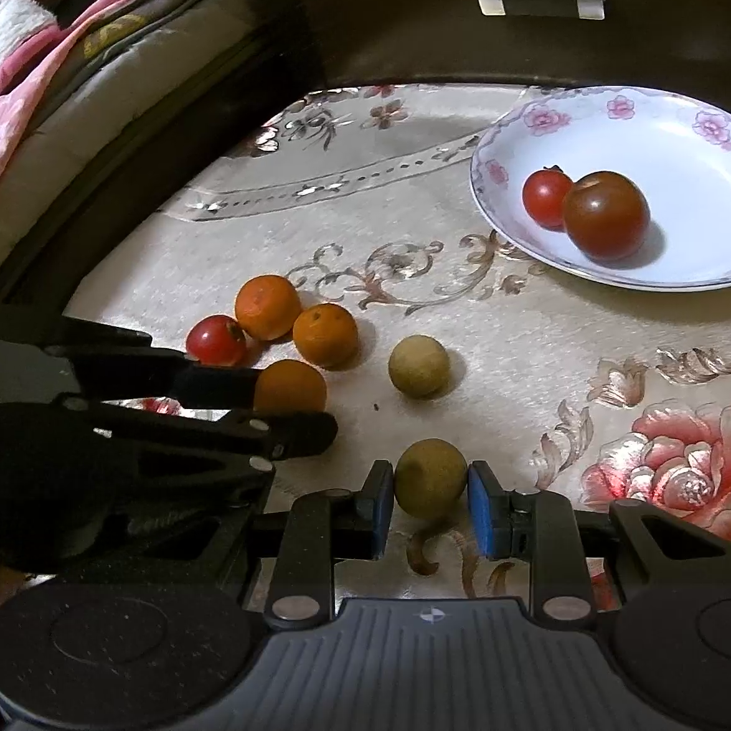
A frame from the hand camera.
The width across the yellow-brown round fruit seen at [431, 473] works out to 0.022 m.
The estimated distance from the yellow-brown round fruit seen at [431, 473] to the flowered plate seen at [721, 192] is 0.222 m.
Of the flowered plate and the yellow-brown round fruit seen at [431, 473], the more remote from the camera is the flowered plate.
